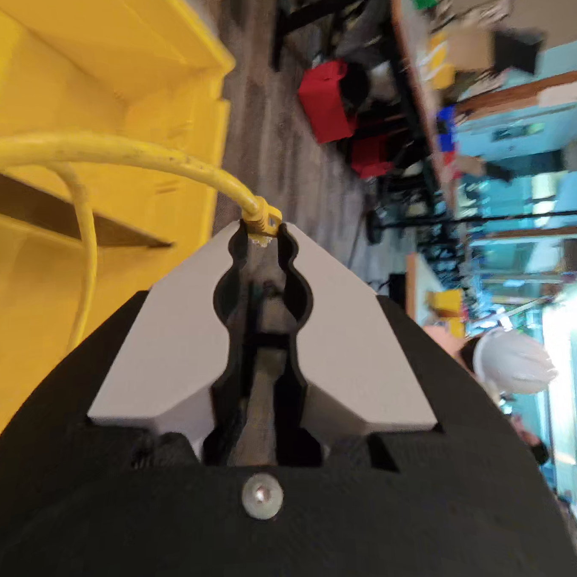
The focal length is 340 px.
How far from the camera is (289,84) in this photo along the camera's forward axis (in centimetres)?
207.4

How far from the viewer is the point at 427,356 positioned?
0.268 feet

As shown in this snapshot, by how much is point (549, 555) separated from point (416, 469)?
0.060 feet

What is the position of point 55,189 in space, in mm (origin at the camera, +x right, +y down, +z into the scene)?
(-139, -59, 187)

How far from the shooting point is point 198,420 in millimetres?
70

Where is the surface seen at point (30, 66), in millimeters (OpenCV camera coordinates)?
(-174, -150, 204)

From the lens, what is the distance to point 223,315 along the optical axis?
10.1 cm

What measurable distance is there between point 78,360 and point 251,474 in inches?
1.80

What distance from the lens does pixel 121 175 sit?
25.1cm

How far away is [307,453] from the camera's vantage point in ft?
4.84

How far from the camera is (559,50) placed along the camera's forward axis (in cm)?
506.0

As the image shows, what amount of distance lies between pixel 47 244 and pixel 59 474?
8.55 inches

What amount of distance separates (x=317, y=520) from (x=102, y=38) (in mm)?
289

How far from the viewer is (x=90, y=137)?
2.41 inches

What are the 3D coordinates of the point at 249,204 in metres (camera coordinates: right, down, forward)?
(-0.014, -0.029, 0.113)

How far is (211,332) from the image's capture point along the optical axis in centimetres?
8.2
